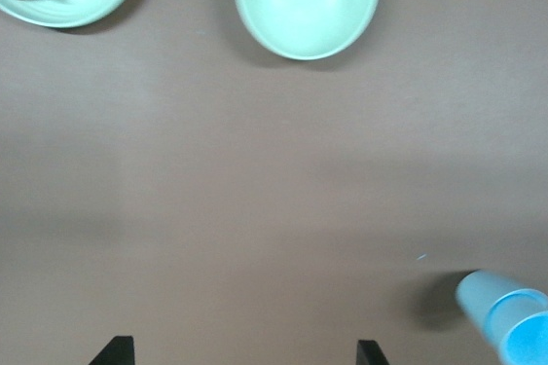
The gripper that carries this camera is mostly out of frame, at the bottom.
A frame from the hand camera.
Which way is the pale blue cup at <531, 335>, left or right of the gripper jaws?
Answer:
right
What is the projected distance from the fingertips to the pale blue cup at <531, 335> along the approach direction? Measure in centimeters.
Answer:
24.4
